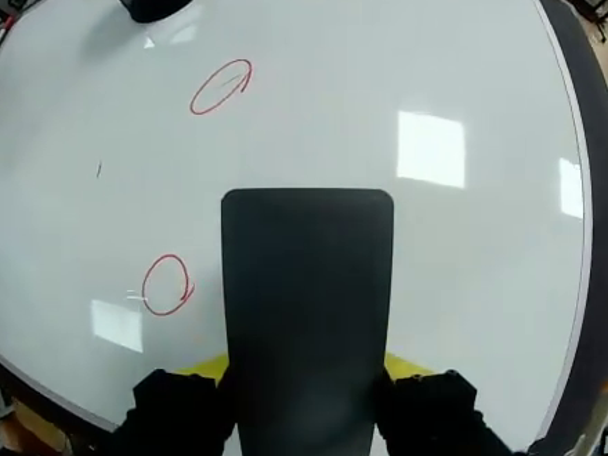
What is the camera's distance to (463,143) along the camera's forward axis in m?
0.189

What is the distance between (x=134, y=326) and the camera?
0.187m

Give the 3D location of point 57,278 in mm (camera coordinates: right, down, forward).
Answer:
(-224, 41, 191)

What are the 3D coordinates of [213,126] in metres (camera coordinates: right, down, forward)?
(-0.065, -0.074, 0.194)

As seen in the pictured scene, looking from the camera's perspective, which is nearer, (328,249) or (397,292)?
(328,249)

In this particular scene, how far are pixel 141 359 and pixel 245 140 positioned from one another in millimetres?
185

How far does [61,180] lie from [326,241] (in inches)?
10.27

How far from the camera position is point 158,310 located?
187 mm

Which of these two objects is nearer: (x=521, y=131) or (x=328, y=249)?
(x=328, y=249)

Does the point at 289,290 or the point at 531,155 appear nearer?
the point at 289,290

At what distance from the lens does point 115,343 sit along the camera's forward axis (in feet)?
0.611

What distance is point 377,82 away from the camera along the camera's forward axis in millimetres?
193

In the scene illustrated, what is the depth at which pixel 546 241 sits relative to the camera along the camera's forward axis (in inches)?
7.16

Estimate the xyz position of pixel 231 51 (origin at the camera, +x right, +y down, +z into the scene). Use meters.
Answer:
(-0.057, -0.143, 0.199)

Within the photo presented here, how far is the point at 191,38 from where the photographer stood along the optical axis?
0.661 feet

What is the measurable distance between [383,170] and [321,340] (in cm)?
13.7

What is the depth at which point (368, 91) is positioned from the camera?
0.193 m

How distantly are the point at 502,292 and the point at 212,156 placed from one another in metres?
0.236

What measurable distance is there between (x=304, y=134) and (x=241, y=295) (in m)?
0.139

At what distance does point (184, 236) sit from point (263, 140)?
0.281ft

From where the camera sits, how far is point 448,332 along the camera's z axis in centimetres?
18.0
